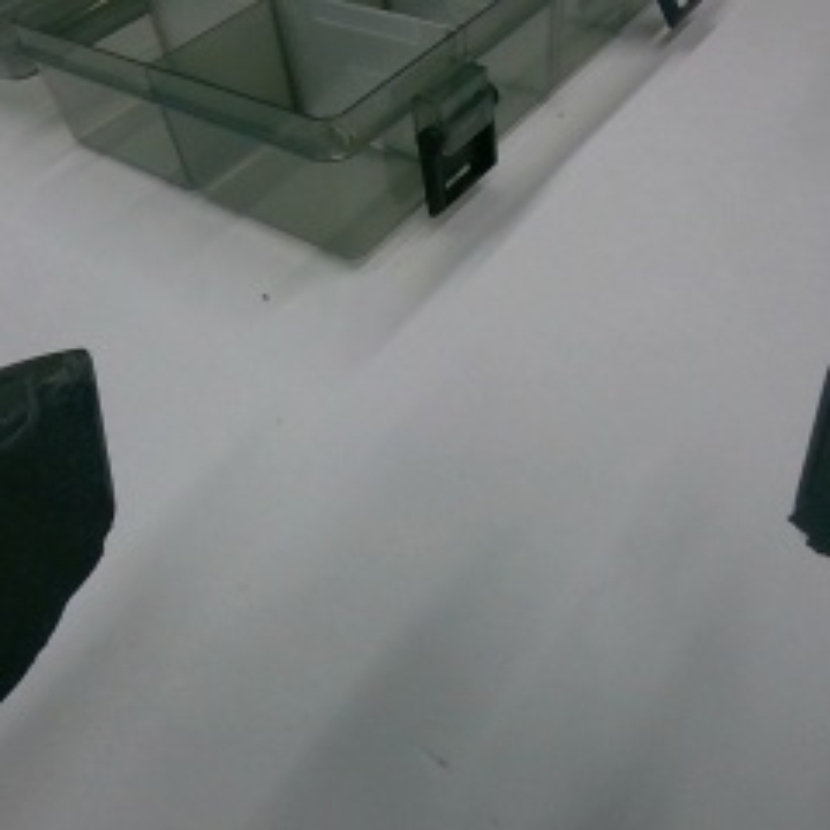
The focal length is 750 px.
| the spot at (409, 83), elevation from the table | 41 millimetres |
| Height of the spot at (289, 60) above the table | 24 millimetres |
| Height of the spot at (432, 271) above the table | 0 millimetres |
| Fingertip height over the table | 36 millimetres |
